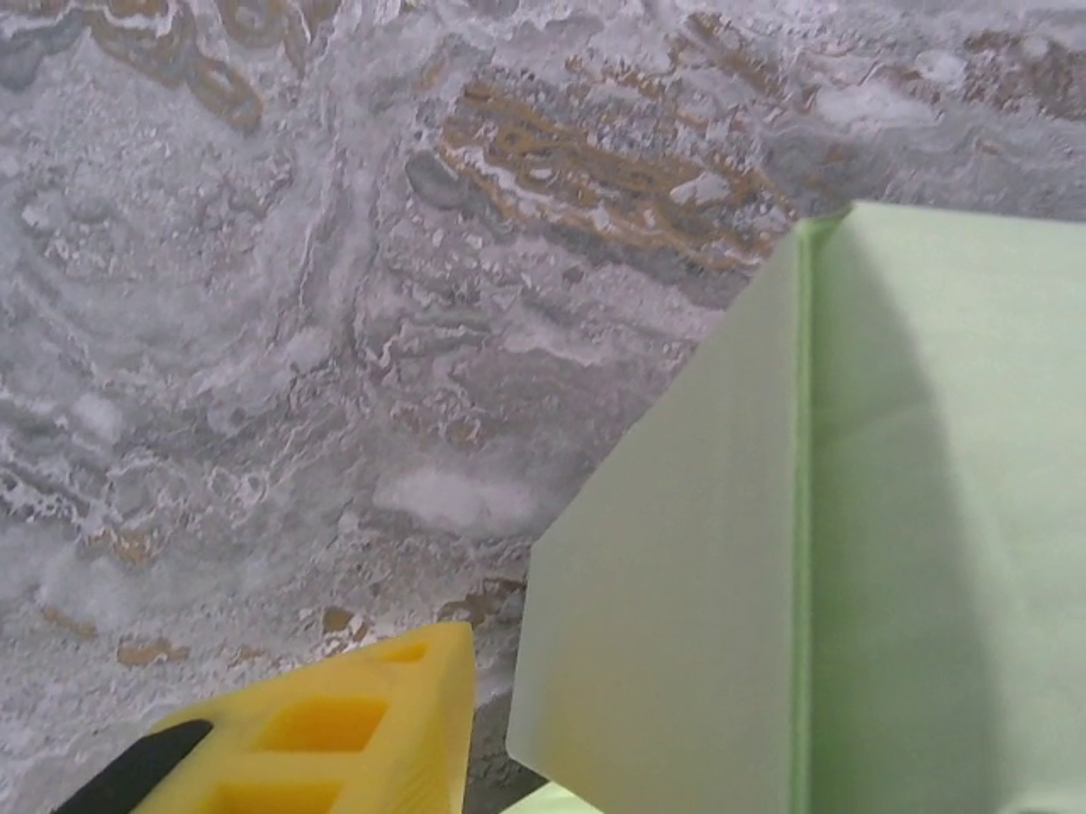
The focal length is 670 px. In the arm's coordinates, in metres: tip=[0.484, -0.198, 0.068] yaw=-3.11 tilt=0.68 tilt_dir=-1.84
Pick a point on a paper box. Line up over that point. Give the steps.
Paper box: pixel (808, 594)
Spot straight below the gripper: (544, 647)
Gap right in the image ≈ 0.011 m
Gap up in the image ≈ 0.012 m
Image right, in the arm's axes = (cos(yaw), sin(yaw)) = (cos(-3.11), sin(-3.11)) = (-1.000, -0.032)
Image up, in the arm's axes = (-sin(yaw), cos(yaw)) = (0.032, -1.000)
Move = gap right * image right + gap up * image up = 0.011 * (-1.000, -0.032) + 0.012 * (0.032, -1.000) = (-0.011, -0.012) m
New position = tip + move = (0.484, -0.198) + (-0.011, -0.012) = (0.473, -0.210) m
Distance to move = sqrt((-0.011)^2 + (-0.012)^2) = 0.016 m
Lined up before moving (within 0.02 m)? 0.016 < 0.02, so yes
